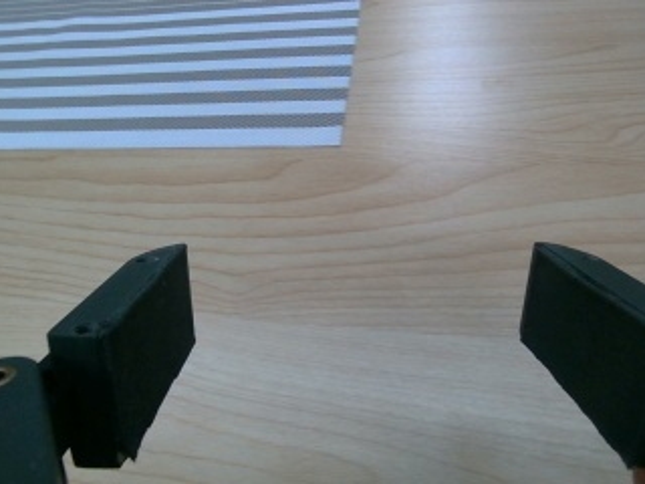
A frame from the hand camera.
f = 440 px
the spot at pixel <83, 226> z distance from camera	20.3 cm.
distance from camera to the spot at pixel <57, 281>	18.5 cm.
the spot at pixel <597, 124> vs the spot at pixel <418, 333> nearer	The spot at pixel <418, 333>.
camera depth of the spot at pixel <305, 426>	13.8 cm.
